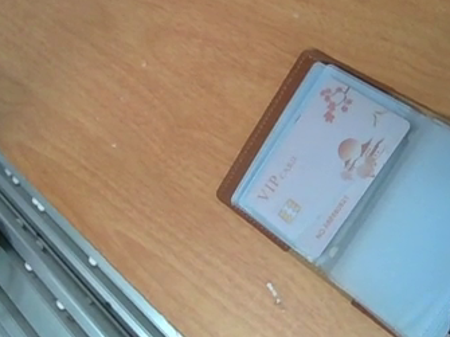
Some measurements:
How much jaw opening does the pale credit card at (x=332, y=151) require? 0.06 metres.
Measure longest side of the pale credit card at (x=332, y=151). 0.09 metres.
